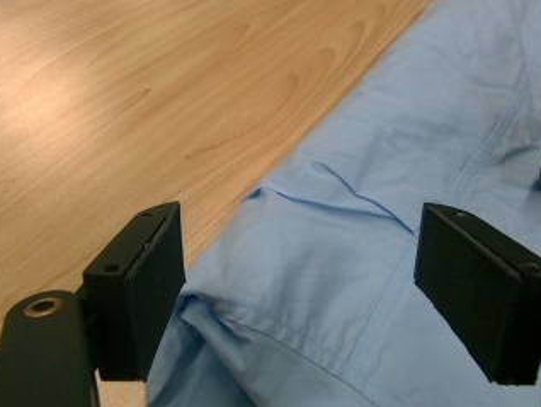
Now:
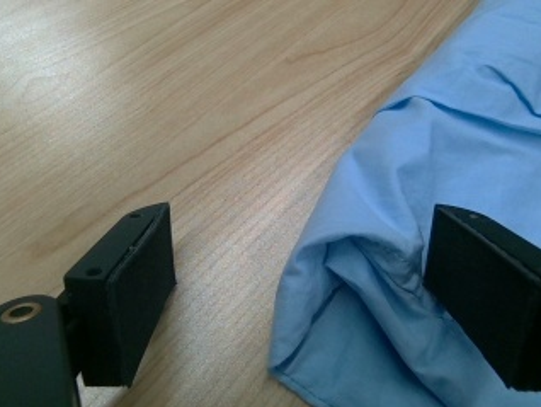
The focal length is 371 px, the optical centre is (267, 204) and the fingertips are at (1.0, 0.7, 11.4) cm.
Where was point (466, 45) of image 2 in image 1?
[306, 145]
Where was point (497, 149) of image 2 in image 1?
[327, 224]
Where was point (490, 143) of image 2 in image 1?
[322, 221]
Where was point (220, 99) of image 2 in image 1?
[130, 194]
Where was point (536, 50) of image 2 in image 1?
[359, 145]
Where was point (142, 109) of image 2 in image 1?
[70, 206]
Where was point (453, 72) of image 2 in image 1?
[293, 169]
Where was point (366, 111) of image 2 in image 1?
[243, 197]
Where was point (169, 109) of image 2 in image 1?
[90, 205]
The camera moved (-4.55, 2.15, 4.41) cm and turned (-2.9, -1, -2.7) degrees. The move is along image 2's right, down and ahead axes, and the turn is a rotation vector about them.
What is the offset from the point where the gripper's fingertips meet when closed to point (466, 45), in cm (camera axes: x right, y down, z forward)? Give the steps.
Match in image 1: (306, 145)
Lens distortion: small
With the camera's turn undone = (306, 145) rotated by (2.9, 1, 2.7) degrees = (316, 128)
Shift in x = 316 - 466 = -150 px
Pixels from centre = 316 - 267 = 49 px
Depth = (focal length * move right - pixels from centre * move ahead) / shift = (371 * (-4.55) - 49 * 4.41) / (-150) = (-1688.05 - 216.09) / (-150) = -1904.14 / (-150) = 12.7 cm
Right of the camera = (x - centre x) * depth / focal length = (466 - 267) * 12.7 / 371 = 6.8 cm
Down from the camera = (y - centre y) * depth / focal length = (45 - 204) * 12.7 / 371 = -5.4 cm
Offset = (right, down, depth) - fingertips = (6.8, -5.4, 12.7) - (1.0, 0.7, 11.4) = (5.8, -6.1, 1.3) cm
Would the fingertips close on that exact spot? no
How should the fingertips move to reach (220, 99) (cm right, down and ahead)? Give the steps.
Match in image 1: (130, 194)
Lens distortion: small
With the camera's turn undone = (130, 194) rotated by (2.9, 1, 2.7) degrees = (138, 169)
Shift in x = 138 - 220 = -82 px
Pixels from centre = 138 - 267 = -129 px
Depth = (focal length * move right - pixels from centre * move ahead) / shift = (371 * (-4.55) - (-129) * 4.41) / (-82) = (-1688.05 - (-568.89)) / (-82) = -1119.16 / (-82) = 13.6 cm
Right of the camera = (x - centre x) * depth / focal length = (220 - 267) * 13.6 / 371 = -1.7 cm
Down from the camera = (y - centre y) * depth / focal length = (99 - 204) * 13.6 / 371 = -3.8 cm
Offset = (right, down, depth) - fingertips = (-1.7, -3.8, 13.6) - (1.0, 0.7, 11.4) = (-2.7, -4.5, 2.2) cm
Would the fingertips close on that exact spot? no
